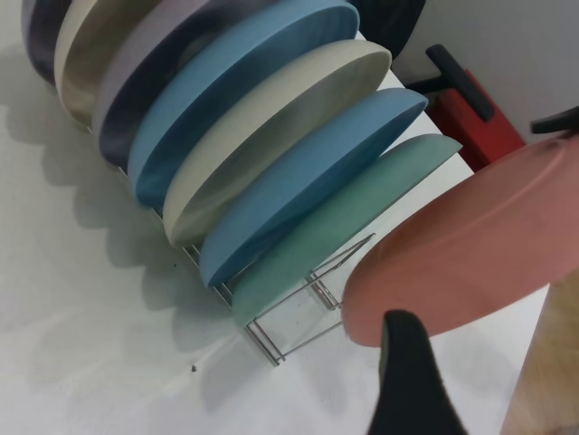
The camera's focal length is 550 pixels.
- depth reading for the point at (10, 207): 35.0 cm
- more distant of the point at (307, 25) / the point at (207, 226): the point at (207, 226)
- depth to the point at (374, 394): 9.1 cm
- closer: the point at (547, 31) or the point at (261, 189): the point at (261, 189)
